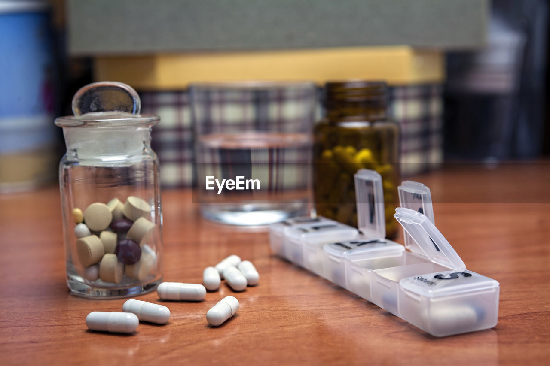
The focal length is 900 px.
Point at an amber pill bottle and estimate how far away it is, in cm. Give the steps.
Pixel: (355, 149)
Edges: (352, 225), (357, 80)
Size in pixels = √((357 − 352)² + (225 − 80)²) = 145 px
Actual size ≈ 7.8 cm
Distance from the camera = focal length × actual size ÷ size in pixels = 900 × 7.8 ÷ 145 = 48.4 cm
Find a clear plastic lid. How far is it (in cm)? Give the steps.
Pixel: (447, 283)
Edges: (399, 284), (497, 282)
Size in pixels = √((497 − 399)² + (284 − 282)²) = 98 px
Actual size ≈ 3.8 cm
Distance from the camera = focal length × actual size ÷ size in pixels = 900 × 3.8 ÷ 98 = 34.9 cm
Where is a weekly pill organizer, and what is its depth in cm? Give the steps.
Pixel: (392, 263)
Edges: (271, 225), (497, 311)
Size in pixels = √((497 − 271)² + (311 − 225)²) = 242 px
Actual size ≈ 10.4 cm
Distance from the camera = focal length × actual size ÷ size in pixels = 900 × 10.4 ÷ 242 = 38.7 cm
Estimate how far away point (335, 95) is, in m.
0.487
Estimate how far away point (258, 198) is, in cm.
52.8
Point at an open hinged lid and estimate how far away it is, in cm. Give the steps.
Pixel: (428, 239)
Edges: (396, 208), (463, 270)
Size in pixels = √((463 − 396)² + (270 − 208)²) = 91 px
Actual size ≈ 3.8 cm
Distance from the camera = focal length × actual size ÷ size in pixels = 900 × 3.8 ÷ 91 = 37.6 cm
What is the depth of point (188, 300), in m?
0.396
